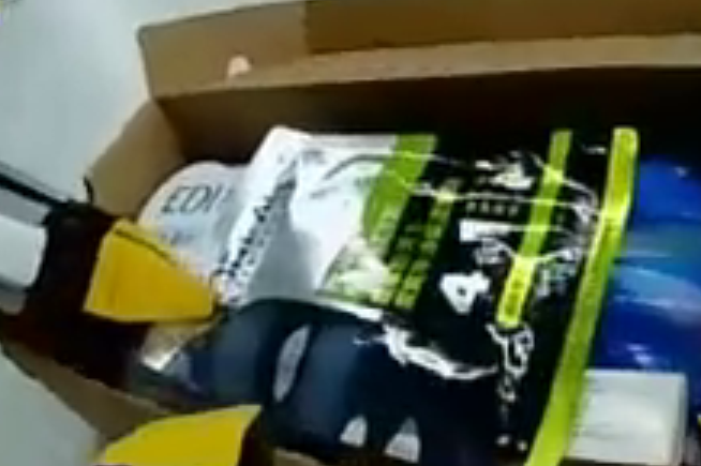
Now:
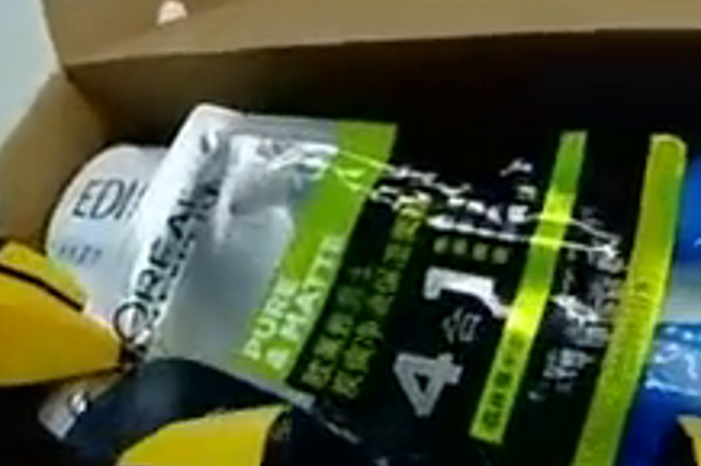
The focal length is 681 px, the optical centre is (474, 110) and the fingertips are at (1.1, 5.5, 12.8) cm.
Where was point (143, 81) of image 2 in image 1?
[219, 111]
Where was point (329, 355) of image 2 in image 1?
[391, 282]
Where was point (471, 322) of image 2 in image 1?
[494, 251]
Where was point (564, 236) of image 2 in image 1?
[556, 197]
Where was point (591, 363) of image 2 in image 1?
[577, 272]
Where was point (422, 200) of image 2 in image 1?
[457, 181]
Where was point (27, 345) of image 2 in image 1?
[141, 292]
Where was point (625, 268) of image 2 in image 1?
[598, 214]
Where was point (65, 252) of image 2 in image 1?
[159, 236]
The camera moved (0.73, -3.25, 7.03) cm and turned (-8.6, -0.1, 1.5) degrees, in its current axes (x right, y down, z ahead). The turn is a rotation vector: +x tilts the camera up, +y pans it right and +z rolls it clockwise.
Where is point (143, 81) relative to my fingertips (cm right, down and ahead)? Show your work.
In image 1: (219, 111)
Lens distortion: too large to triangulate
Depth: about 23.9 cm
Right of the camera: about -12.7 cm
Down from the camera: about -1.1 cm
Offset = (right, down, depth) - fingertips = (-12.7, -1.1, 23.9) - (1.1, 5.5, 12.8) = (-13.8, -6.6, 11.1) cm
Between the fingers? no
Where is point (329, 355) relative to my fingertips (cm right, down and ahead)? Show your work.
In image 1: (391, 282)
Lens distortion: noticeable, but triangulation still works here
Without the rotation = (391, 282) rotated by (8.6, 0.1, -1.5) degrees = (397, 178)
Disparity in y = 178 - 355 = -177 px
Pixels from centre = 178 - 110 = 68 px
Depth = (focal length * move down - pixels from centre * move ahead) / disparity = (681 * (-3.25) - 68 * 7.03) / (-177) = (-2213.25 - 478.04) / (-177) = -2691.29 / (-177) = 15.2 cm
Right of the camera: about -3.5 cm
Down from the camera: about 5.8 cm
Offset = (right, down, depth) - fingertips = (-3.5, 5.8, 15.2) - (1.1, 5.5, 12.8) = (-4.6, 0.3, 2.4) cm
Between the fingers? no
